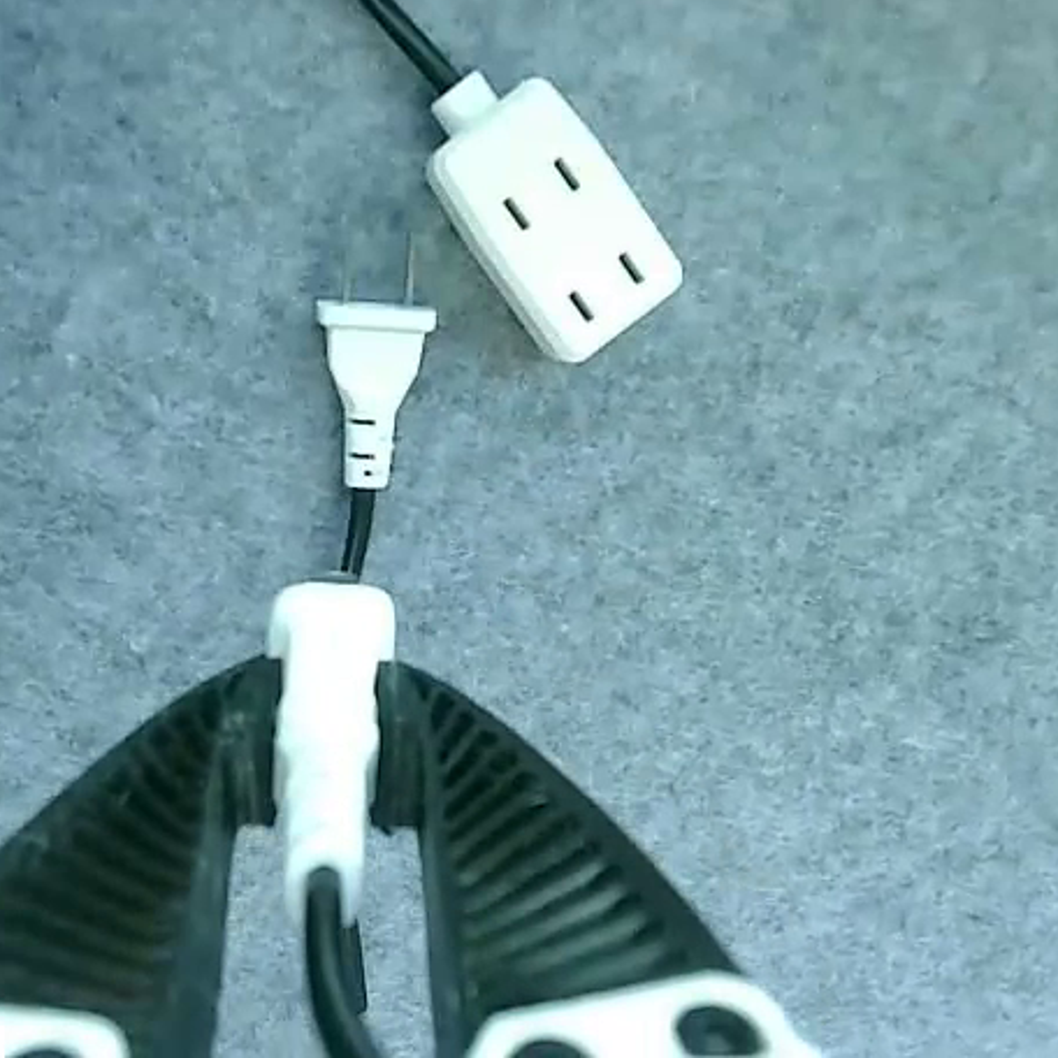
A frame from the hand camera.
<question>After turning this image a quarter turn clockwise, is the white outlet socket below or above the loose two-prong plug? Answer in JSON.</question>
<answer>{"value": "below"}</answer>
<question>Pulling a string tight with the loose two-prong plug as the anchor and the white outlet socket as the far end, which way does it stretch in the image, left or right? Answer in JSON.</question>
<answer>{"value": "right"}</answer>
